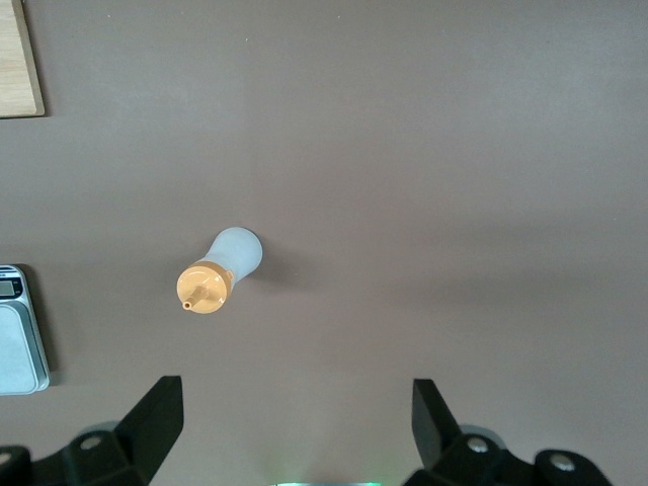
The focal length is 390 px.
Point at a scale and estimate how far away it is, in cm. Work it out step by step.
Pixel: (23, 363)
Opposite edges: (24, 275), (24, 393)
Span in the image = 393 - 275 = 118 px
Real span: about 18.1 cm
Depth = focal length * real span / span in the image = 390 * 18.1 / 118 = 59.8 cm
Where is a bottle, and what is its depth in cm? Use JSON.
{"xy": [206, 284], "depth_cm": 40.0}
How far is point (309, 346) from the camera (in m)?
0.59
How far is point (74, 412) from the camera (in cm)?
63.6
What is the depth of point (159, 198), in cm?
54.4
